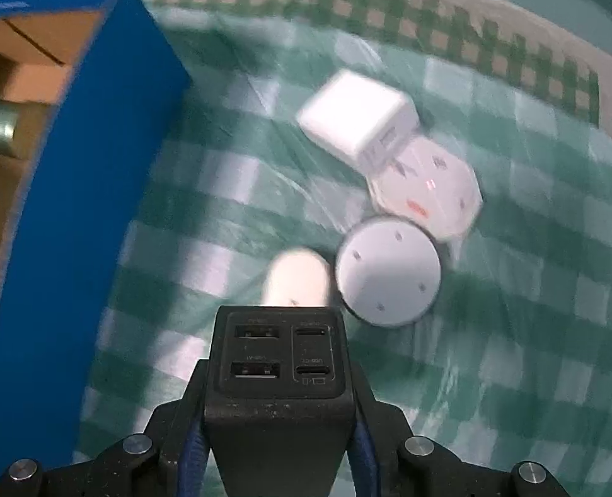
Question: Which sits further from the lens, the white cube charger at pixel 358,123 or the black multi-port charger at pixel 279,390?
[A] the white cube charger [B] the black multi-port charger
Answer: A

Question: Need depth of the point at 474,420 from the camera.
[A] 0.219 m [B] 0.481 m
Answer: A

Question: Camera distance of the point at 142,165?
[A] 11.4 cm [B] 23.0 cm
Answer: B

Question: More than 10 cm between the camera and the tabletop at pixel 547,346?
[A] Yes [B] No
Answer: A

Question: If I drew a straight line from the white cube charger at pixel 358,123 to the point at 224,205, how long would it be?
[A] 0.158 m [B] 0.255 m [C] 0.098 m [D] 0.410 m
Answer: C

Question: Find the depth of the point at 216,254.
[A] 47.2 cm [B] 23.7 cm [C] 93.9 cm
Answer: B

